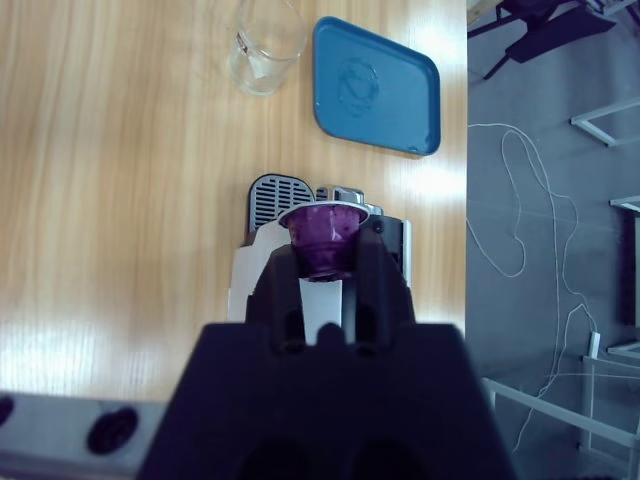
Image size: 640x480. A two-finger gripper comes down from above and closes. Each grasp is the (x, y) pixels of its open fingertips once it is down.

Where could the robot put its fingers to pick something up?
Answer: [[227, 38], [290, 84]]

